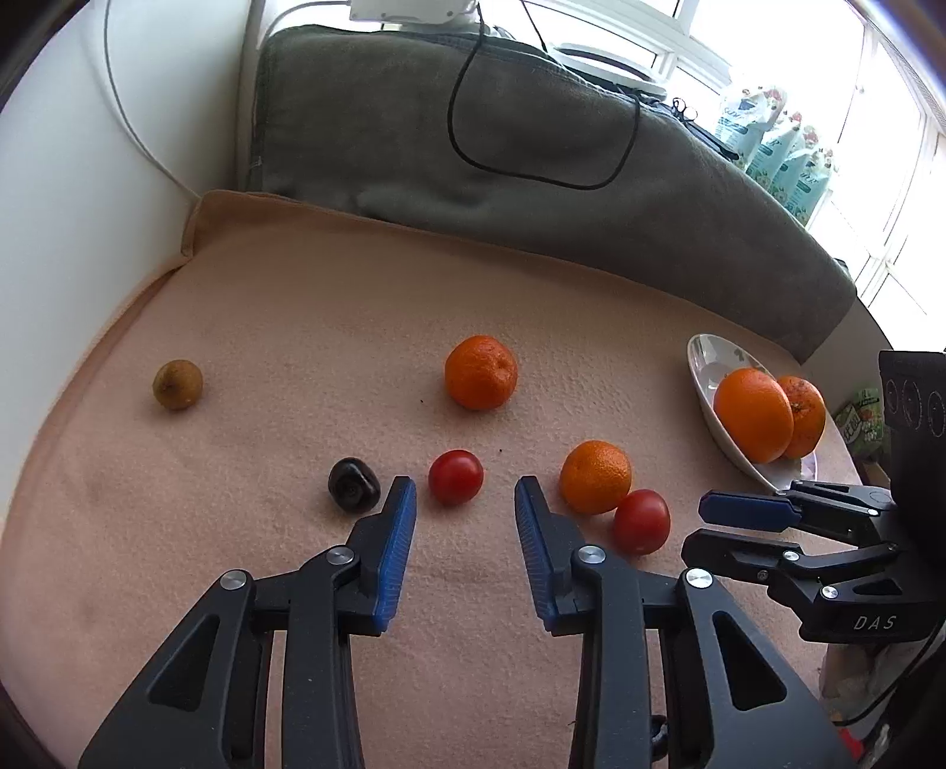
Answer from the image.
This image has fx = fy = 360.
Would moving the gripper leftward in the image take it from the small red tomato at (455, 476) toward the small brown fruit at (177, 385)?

yes

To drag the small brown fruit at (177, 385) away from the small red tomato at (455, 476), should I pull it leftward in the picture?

yes

